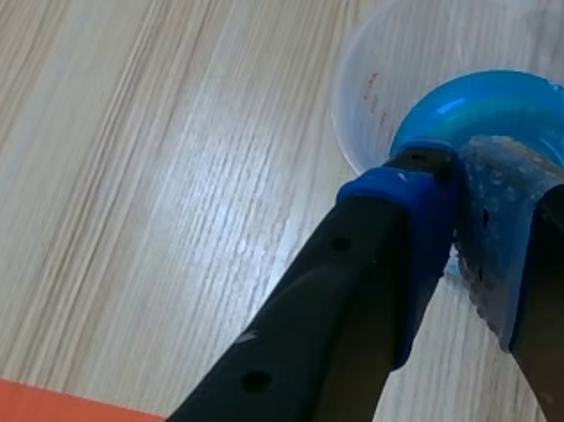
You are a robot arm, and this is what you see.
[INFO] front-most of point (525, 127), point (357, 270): point (357, 270)
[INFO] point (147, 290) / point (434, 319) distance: 12.2 cm
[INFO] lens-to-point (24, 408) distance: 30.3 cm
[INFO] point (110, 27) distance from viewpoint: 38.0 cm
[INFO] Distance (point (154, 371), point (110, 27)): 18.7 cm
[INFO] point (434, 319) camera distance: 26.2 cm
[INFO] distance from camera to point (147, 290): 30.8 cm
